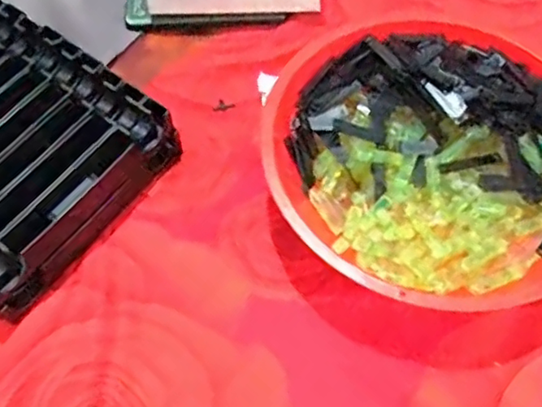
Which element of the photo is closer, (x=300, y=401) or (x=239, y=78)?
(x=300, y=401)

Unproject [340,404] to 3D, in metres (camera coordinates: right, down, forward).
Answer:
(0.048, 0.137, 0.422)

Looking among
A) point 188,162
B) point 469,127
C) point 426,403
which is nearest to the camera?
point 426,403

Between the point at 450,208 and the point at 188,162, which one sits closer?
the point at 450,208

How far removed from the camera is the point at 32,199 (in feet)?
1.446

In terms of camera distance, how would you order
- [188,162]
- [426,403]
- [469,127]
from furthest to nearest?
1. [188,162]
2. [469,127]
3. [426,403]

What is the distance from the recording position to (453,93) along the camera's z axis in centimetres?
46.9

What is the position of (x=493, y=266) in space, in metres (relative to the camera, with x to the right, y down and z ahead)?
(0.158, 0.045, 0.437)

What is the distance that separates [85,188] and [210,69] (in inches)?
7.22

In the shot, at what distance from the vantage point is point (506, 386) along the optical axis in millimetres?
433

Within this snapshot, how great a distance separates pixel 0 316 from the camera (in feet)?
1.490

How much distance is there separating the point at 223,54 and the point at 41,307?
28.4 cm

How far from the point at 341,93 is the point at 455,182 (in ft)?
0.368

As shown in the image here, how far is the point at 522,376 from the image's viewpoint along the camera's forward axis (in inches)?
17.17

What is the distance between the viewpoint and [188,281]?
466 mm

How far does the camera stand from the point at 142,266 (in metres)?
0.470

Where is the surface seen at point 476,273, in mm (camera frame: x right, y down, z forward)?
(146, 49, 437)

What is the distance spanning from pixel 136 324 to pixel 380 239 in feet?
0.629

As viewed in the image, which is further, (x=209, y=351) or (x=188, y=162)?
(x=188, y=162)

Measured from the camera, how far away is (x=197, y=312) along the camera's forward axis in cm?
45.4

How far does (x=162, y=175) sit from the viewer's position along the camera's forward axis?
0.510 metres

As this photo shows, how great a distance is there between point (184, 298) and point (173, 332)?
0.088 feet

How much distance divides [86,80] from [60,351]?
0.219 m
